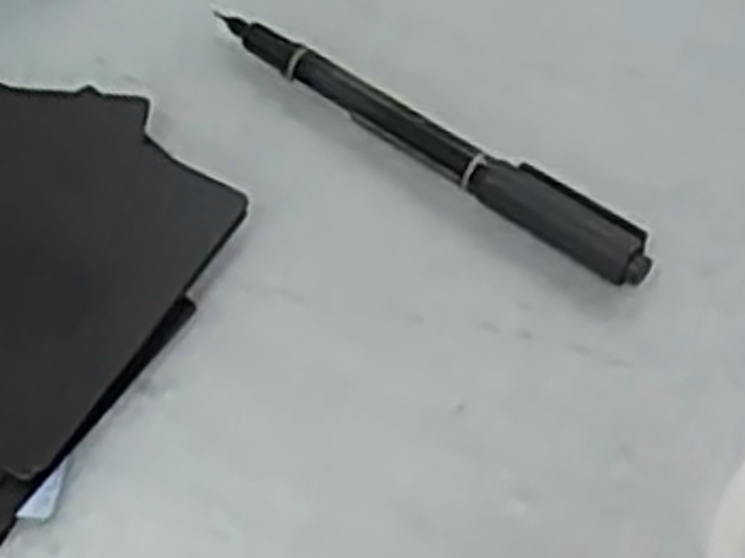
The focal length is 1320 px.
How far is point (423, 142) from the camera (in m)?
0.329
